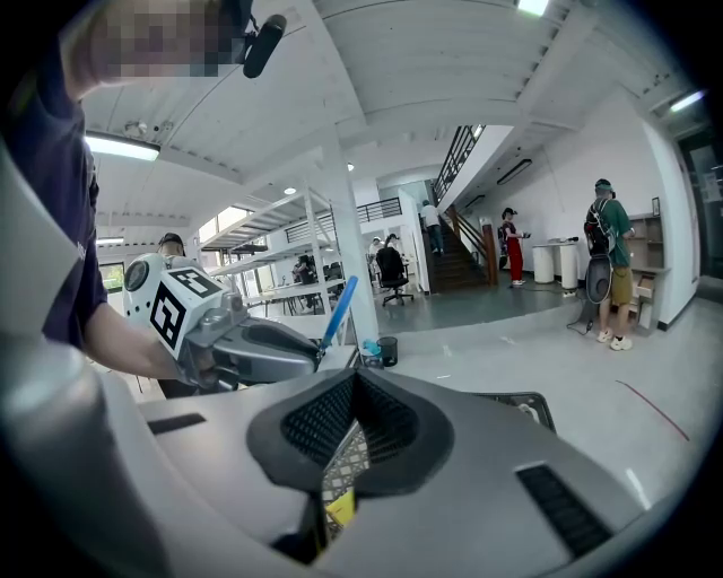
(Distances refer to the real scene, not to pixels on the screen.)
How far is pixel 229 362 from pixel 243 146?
2606 millimetres

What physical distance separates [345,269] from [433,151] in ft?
21.63

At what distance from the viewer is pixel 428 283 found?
135.20 inches

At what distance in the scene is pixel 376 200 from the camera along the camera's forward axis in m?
7.21

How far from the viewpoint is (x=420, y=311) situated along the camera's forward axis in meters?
2.60

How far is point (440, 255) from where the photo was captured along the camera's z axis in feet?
13.82

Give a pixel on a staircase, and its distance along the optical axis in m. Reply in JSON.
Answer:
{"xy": [463, 254], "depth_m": 4.000}

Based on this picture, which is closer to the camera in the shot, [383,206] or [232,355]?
[232,355]

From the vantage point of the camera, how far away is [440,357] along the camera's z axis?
5.787 ft

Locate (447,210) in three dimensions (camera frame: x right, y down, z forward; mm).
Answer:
(2920, -2511, 5115)

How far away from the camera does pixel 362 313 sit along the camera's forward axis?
191.3 centimetres

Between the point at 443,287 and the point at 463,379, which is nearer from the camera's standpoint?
the point at 463,379

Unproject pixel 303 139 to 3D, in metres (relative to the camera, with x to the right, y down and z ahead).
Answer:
(-0.720, -1.831, 1.699)

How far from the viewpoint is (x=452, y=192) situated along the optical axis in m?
4.29

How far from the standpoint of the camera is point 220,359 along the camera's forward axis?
0.449 ft

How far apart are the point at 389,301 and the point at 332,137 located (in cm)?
299.6

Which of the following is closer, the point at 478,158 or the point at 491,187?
the point at 478,158

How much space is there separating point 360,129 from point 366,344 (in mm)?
2443
